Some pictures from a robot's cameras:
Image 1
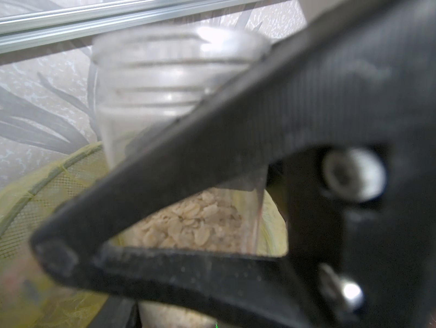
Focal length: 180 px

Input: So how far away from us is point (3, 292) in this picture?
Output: 13.9 cm
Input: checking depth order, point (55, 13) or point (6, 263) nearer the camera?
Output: Point (6, 263)
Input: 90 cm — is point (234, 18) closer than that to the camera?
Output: Yep
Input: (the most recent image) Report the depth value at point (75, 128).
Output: 34.8 cm
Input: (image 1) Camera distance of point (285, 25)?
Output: 59.2 cm
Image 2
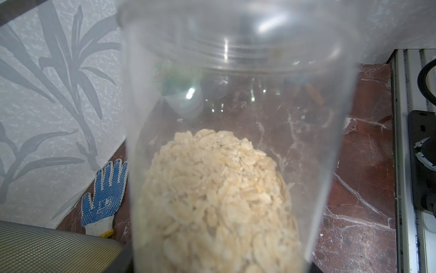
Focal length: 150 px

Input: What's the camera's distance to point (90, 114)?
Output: 48.1 cm
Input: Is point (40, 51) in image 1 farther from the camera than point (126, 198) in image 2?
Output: Nope
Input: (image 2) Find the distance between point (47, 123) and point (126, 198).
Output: 27.8 cm
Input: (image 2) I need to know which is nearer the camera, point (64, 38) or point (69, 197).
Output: Point (64, 38)
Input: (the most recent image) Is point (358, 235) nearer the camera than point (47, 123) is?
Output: Yep
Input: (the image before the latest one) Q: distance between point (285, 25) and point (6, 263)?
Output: 77.1 cm
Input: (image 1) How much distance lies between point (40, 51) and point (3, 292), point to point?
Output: 29.9 cm
